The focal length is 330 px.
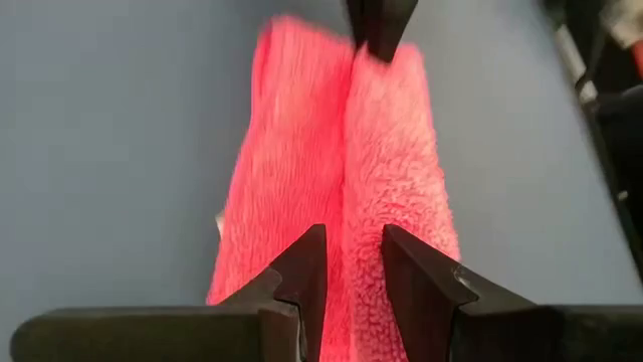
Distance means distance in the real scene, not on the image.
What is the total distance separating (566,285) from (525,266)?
0.05 m

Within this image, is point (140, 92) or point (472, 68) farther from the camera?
point (472, 68)

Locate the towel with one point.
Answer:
(352, 206)

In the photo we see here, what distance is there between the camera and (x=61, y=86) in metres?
0.15

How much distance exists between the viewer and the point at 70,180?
142 millimetres

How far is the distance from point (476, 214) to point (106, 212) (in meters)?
0.24

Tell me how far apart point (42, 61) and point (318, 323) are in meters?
0.18

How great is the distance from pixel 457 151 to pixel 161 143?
0.21m

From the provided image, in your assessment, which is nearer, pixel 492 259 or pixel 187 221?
pixel 187 221

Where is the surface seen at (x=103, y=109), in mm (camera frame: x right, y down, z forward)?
(-109, -37, 160)

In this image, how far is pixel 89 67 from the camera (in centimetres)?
16.4

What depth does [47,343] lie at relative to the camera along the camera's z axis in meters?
0.04

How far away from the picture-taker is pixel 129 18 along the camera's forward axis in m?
0.18

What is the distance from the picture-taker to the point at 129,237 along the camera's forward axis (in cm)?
14.5

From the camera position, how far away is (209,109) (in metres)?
0.18

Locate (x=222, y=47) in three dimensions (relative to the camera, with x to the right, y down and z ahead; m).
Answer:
(-0.064, -0.086, 0.203)

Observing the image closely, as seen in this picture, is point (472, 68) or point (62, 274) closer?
point (62, 274)

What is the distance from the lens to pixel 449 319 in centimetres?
6.1
